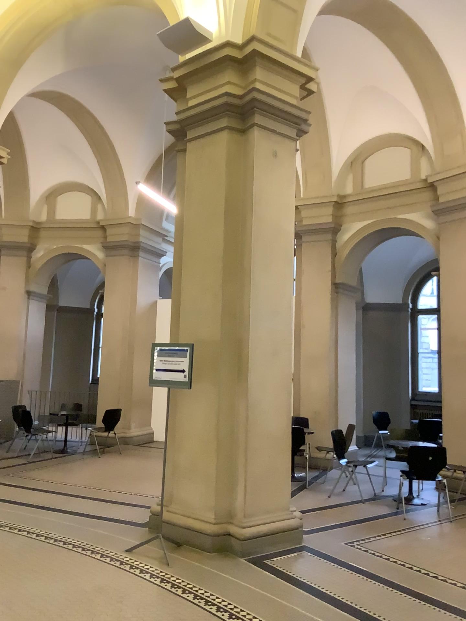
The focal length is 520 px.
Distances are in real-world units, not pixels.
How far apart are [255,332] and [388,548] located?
7.45 ft

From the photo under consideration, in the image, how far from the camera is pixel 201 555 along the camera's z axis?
4324mm

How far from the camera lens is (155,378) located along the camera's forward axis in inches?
184

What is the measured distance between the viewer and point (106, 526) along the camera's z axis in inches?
193

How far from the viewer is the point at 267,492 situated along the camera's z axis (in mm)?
4816

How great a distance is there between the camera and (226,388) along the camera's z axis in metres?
4.82

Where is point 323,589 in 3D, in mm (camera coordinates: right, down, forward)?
(647, 2045, 3770)

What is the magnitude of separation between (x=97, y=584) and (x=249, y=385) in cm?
202

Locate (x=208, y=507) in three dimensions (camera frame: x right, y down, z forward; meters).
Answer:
(-0.23, 1.80, 4.70)

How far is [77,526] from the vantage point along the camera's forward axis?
4879mm

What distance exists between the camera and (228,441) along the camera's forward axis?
4.74 meters

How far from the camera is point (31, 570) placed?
12.9 ft

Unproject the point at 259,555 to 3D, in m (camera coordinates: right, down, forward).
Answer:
(0.22, 2.07, 4.33)

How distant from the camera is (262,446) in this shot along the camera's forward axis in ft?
15.9
